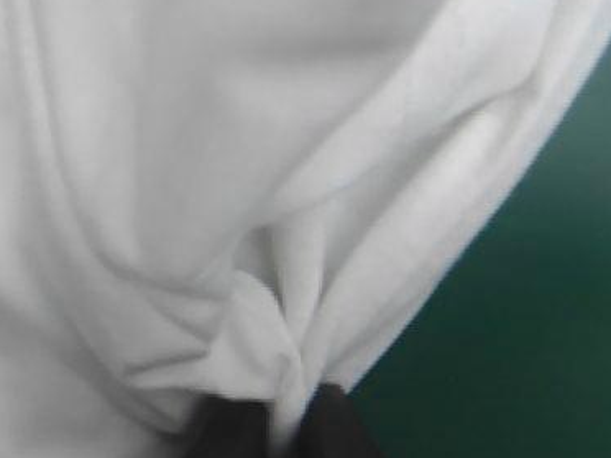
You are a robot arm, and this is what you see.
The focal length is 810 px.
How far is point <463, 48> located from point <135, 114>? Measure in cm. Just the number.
4.3

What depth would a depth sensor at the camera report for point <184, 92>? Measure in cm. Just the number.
10.3

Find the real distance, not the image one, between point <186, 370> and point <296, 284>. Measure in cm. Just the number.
1.9

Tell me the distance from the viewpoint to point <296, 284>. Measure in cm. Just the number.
10.9

